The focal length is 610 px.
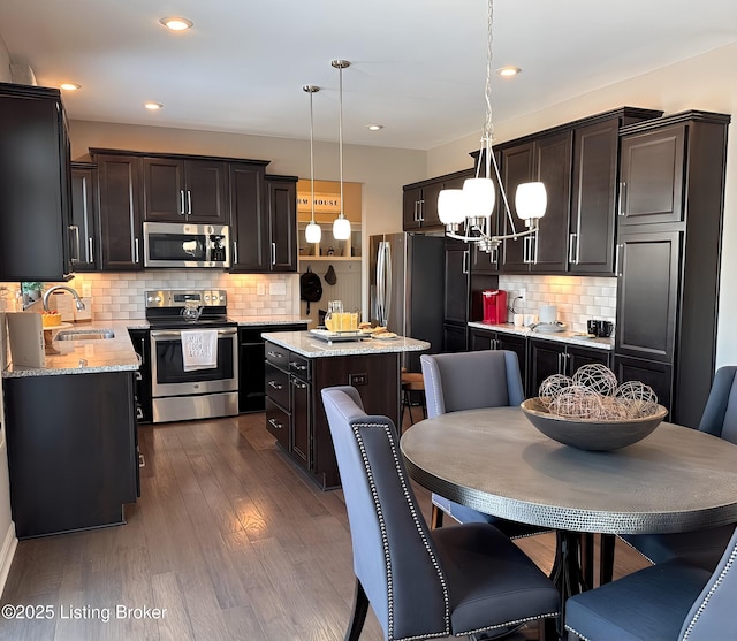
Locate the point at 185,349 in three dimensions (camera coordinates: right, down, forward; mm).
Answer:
(-1581, 249, 5309)

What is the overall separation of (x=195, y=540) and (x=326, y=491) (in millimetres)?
899

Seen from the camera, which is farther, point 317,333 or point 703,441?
point 317,333

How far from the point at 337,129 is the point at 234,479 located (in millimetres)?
3602

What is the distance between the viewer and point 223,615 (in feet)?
7.95

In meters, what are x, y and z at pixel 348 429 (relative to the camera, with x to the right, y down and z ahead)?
(-0.06, 0.30, 1.68)

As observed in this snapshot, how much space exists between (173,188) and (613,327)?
3.93m

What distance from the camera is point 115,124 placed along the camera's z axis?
18.7 feet

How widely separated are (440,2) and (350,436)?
7.96 feet

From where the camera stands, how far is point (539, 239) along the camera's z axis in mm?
4789

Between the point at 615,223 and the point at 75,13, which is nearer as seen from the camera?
the point at 75,13

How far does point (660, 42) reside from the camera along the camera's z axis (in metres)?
3.64

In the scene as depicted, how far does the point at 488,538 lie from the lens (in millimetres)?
2029

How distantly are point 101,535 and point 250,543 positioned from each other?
779 mm

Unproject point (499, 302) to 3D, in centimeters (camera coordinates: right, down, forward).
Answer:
(119, -17, 557)

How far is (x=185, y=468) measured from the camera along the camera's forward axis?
13.7 ft

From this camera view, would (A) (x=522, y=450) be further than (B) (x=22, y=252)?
No

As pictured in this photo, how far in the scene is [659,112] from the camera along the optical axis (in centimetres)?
412

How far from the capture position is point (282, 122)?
5.70 metres

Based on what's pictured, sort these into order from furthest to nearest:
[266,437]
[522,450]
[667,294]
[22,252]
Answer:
[266,437] → [667,294] → [22,252] → [522,450]

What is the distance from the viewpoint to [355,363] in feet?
12.4

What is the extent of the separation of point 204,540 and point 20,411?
1.11 metres

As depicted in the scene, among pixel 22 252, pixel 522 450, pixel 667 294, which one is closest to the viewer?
pixel 522 450
